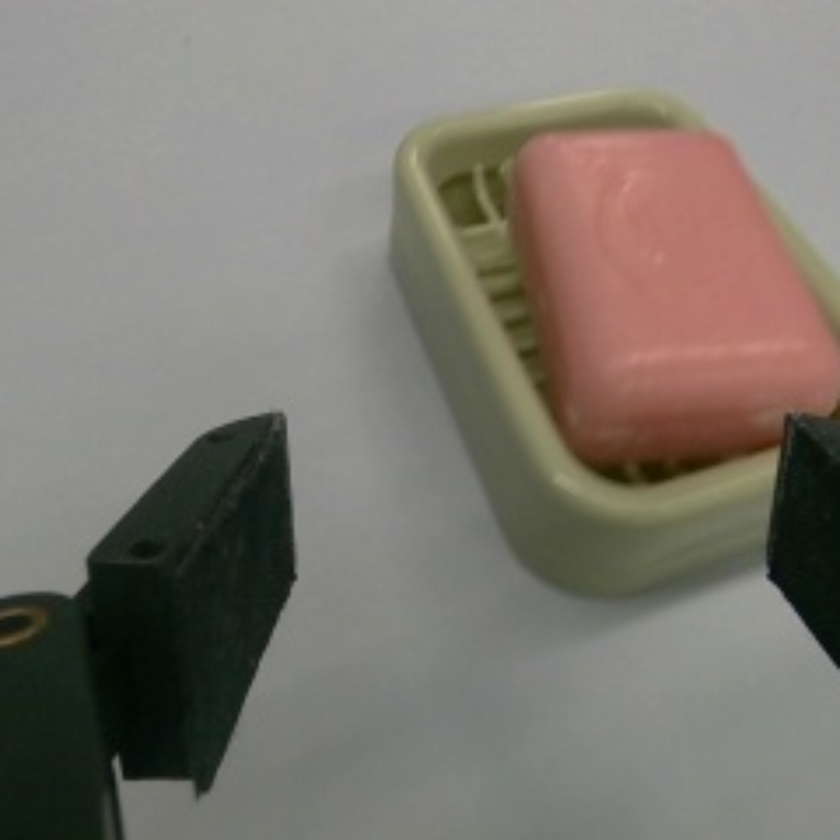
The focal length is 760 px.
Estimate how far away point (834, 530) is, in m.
0.09
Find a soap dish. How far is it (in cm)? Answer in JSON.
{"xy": [614, 530], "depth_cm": 14.0}
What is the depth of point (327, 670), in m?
0.15
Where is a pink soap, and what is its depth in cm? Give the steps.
Position in the image: (691, 351)
Endpoints: (535, 317), (792, 261)
Size in the image = sqrt((792 - 535)^2 + (317 - 261)^2) = 263 px
Physical size ≈ 5.3 cm
Depth = focal length * physical size / size in the image = 760 * 5.3 / 263 = 15.3 cm
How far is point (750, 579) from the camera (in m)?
0.17
